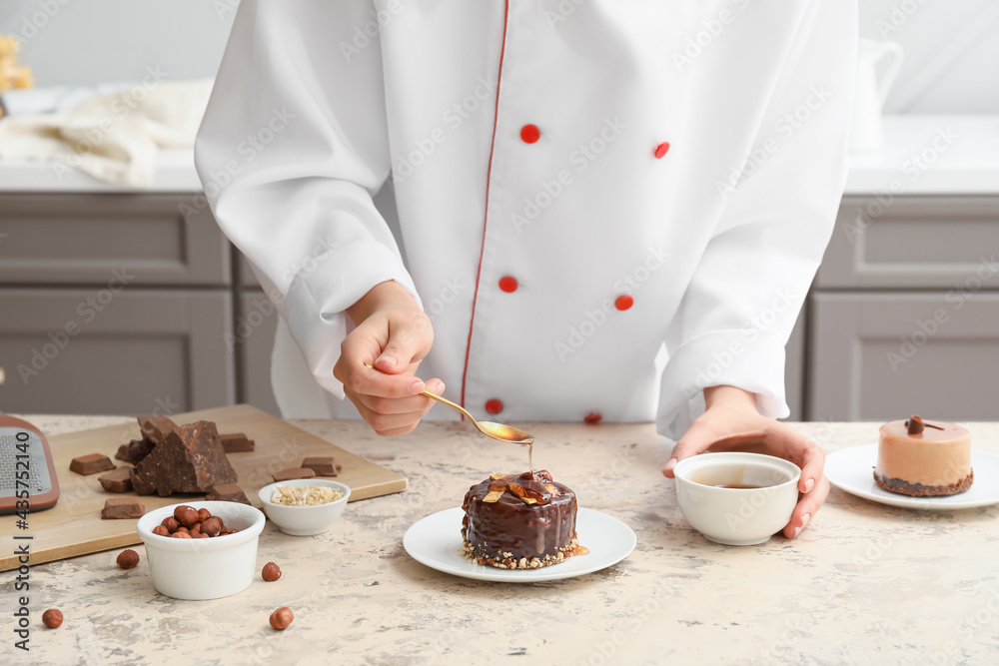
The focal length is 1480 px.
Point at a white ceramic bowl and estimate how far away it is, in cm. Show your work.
Position in the image: (736, 502)
Edges: (676, 491), (797, 499)
Span in the image = sqrt((797 - 676)^2 + (499 - 491)^2) = 121 px
Actual span ≈ 8.7 cm
Distance = focal length * actual span / span in the image = 1480 * 8.7 / 121 = 106.4 cm
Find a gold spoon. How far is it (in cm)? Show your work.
Position in the image: (487, 425)
Edges: (365, 363), (530, 443)
Span in the image = sqrt((530 - 365)^2 + (443 - 363)^2) = 183 px
Actual span ≈ 14.9 cm
Distance = focal length * actual span / span in the image = 1480 * 14.9 / 183 = 120.5 cm
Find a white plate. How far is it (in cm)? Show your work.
Position in the image: (449, 540)
Edges: (403, 546), (632, 548)
Span in the image = sqrt((632 - 403)^2 + (548 - 546)^2) = 229 px
Actual span ≈ 16.3 cm
Distance = focal length * actual span / span in the image = 1480 * 16.3 / 229 = 105.3 cm
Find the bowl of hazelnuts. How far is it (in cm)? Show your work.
Position in the image: (201, 548)
Edges: (146, 552), (256, 544)
Span in the image = sqrt((256 - 146)^2 + (552 - 544)^2) = 110 px
Actual span ≈ 7.3 cm
Distance = focal length * actual span / span in the image = 1480 * 7.3 / 110 = 98.2 cm
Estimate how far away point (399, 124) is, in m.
1.334
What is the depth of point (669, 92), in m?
1.299
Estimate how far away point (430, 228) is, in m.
1.353
